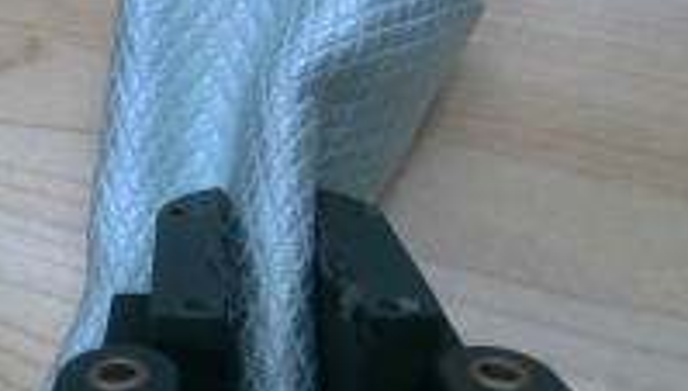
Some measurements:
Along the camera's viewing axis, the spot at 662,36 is 139 millimetres out.
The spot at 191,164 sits 100 millimetres from the camera.
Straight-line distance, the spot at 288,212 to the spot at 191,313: 22 millimetres.
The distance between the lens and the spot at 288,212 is 91 millimetres.
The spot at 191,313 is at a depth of 72 millimetres.
